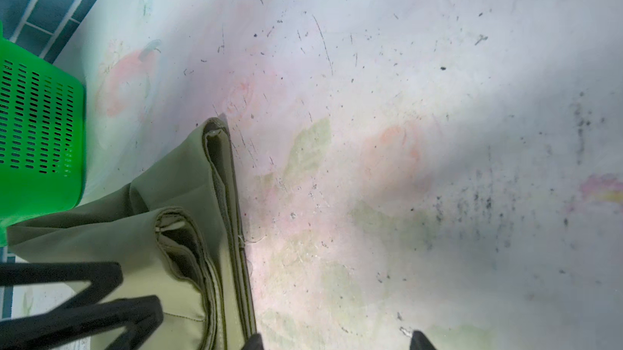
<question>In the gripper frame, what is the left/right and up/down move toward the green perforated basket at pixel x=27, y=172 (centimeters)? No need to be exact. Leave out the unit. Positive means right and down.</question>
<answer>-37, 3</answer>
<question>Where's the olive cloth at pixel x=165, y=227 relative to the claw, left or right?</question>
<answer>left</answer>
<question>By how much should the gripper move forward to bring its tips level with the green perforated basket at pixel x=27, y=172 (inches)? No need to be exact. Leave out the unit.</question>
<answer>10</answer>
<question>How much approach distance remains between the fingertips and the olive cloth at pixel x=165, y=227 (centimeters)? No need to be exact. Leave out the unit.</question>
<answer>10</answer>
